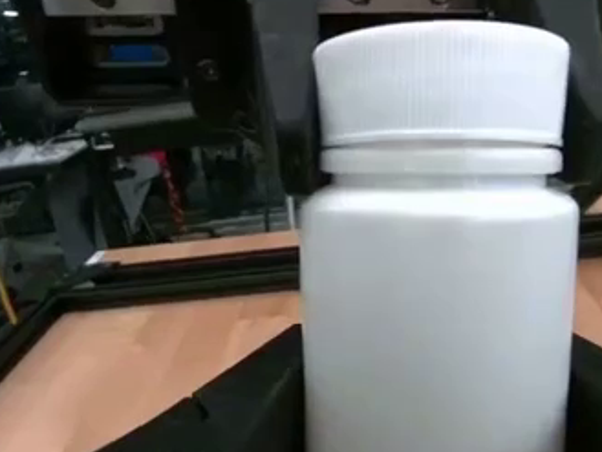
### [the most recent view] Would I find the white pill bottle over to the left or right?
right

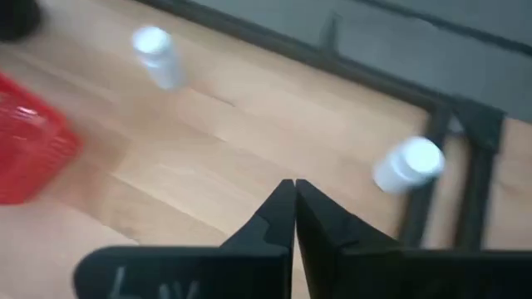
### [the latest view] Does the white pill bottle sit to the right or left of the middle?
left

